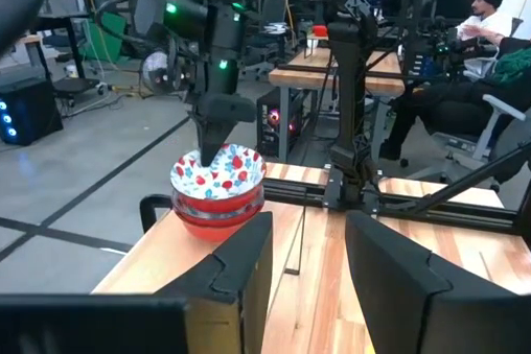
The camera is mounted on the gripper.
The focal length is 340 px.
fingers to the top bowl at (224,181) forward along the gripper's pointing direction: 0.339 meters.
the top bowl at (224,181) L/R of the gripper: Left.
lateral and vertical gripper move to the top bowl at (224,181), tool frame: Left 0.090 meters and down 0.120 meters.
